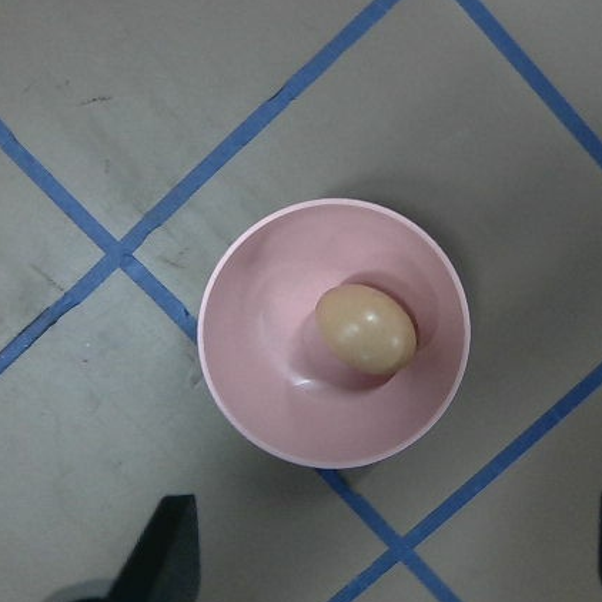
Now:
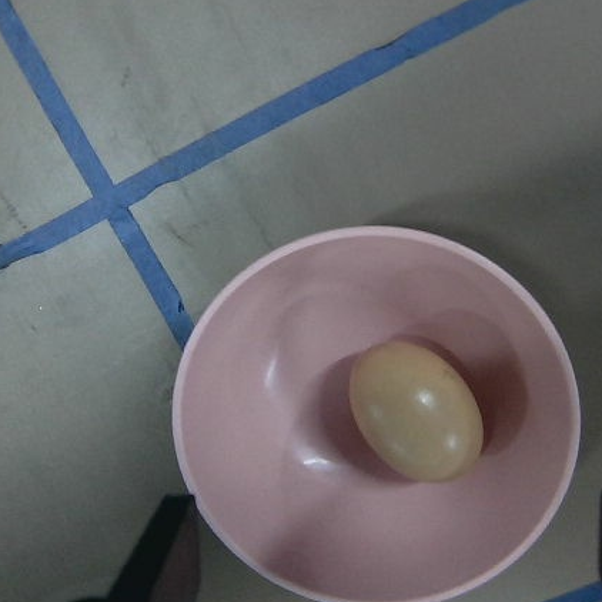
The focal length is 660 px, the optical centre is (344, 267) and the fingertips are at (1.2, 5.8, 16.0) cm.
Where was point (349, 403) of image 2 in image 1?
[322, 339]
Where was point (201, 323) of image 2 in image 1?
[202, 308]
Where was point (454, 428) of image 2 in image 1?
[394, 331]
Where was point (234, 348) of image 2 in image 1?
[231, 321]
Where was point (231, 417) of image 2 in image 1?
[242, 369]
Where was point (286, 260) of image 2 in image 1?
[246, 245]
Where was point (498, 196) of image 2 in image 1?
[379, 171]
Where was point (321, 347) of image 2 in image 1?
[292, 310]
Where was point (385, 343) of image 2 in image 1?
[333, 288]
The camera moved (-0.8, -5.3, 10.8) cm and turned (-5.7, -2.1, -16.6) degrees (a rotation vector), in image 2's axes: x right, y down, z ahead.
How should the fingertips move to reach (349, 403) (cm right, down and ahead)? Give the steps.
In image 1: (322, 339)
Lens distortion: small
Without the rotation = (322, 339) rotated by (5.7, 2.1, 16.6) degrees = (336, 268)
Disparity in y = 268 − 403 = -135 px
Pixels from centre = 268 − 267 = 1 px
Depth = (focal length × move down − pixels from centre × move ahead) / disparity = (660 × (-5.3) − 1 × 10.8) / (-135) = (-3498 − 10.8) / (-135) = -3508.8 / (-135) = 26.0 cm
Right of the camera = (x − centre x) × depth / focal length = (349 − 344) × 26.0 / 660 = 0.2 cm
Down from the camera = (y − centre y) × depth / focal length = (403 − 267) × 26.0 / 660 = 5.4 cm
Offset = (right, down, depth) − fingertips = (0.2, 5.4, 26.0) − (1.2, 5.8, 16.0) = (-1.0, -0.4, 10.0) cm
Would the fingertips close on that exact spot? no
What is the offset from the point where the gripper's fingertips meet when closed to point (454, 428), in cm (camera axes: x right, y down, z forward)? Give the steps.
In image 1: (394, 331)
Lens distortion: small
Without the rotation = (394, 331) rotated by (5.7, 2.1, 16.6) degrees = (407, 281)
Disparity in y = 281 − 428 = -147 px
Pixels from centre = 281 − 267 = 14 px
Depth = (focal length × move down − pixels from centre × move ahead) / disparity = (660 × (-5.3) − 14 × 10.8) / (-147) = (-3498 − 151.2) / (-147) = -3649.2 / (-147) = 24.8 cm
Right of the camera = (x − centre x) × depth / focal length = (454 − 344) × 24.8 / 660 = 4.1 cm
Down from the camera = (y − centre y) × depth / focal length = (428 − 267) × 24.8 / 660 = 6.0 cm
Offset = (right, down, depth) − fingertips = (4.1, 6.0, 24.8) − (1.2, 5.8, 16.0) = (2.9, 0.2, 8.8) cm
Would the fingertips close on that exact spot? no
